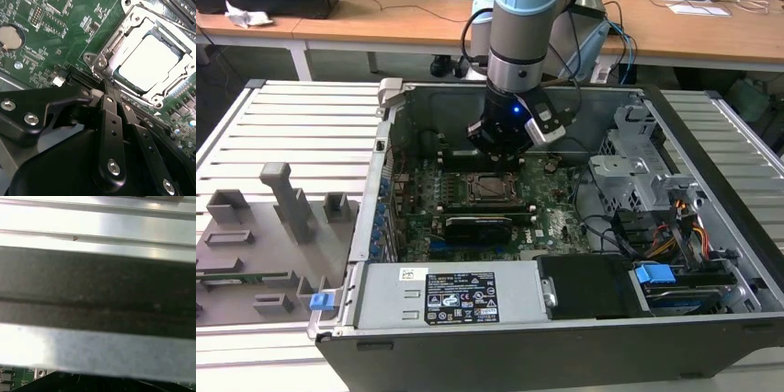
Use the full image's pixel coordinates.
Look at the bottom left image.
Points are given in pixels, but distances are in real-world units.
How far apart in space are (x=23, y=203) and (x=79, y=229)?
7.8 centimetres

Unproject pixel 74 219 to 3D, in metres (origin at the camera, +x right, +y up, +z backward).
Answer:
(-0.029, 0.092, -0.205)

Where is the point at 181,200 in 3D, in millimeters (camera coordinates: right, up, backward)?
(104, 117, -217)

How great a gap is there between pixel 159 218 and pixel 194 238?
5.0cm

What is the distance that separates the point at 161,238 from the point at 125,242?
0.145 feet

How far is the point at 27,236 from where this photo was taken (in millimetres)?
202

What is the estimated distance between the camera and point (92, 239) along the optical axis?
209 millimetres

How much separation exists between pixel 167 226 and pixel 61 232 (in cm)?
13.1

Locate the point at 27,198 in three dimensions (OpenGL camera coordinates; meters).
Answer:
(-0.087, 0.119, -0.201)

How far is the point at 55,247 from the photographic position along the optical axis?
206mm

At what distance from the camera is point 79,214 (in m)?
0.206

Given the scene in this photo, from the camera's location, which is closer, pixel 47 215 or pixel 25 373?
pixel 25 373

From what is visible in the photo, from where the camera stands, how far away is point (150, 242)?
0.211 m

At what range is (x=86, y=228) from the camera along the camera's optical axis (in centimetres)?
20.6

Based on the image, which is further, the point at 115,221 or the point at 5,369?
the point at 115,221

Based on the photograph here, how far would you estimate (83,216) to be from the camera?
20.6 cm

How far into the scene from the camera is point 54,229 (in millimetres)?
203

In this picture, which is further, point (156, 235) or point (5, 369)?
point (156, 235)

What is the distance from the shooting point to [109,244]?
21.0 cm

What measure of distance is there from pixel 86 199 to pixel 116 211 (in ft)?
0.131

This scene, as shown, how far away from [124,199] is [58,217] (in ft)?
0.279
